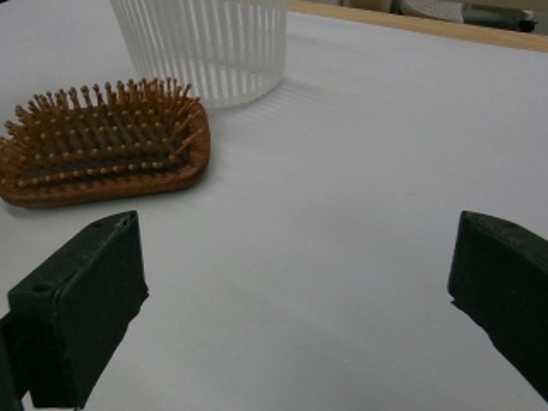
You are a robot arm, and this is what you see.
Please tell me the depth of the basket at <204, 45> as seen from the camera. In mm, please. 246 mm
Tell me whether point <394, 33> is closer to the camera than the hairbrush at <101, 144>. nope
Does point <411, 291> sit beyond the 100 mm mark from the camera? yep
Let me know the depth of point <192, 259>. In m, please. 0.188 m
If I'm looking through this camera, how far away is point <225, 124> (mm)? 271 mm
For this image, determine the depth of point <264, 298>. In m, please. 0.171 m
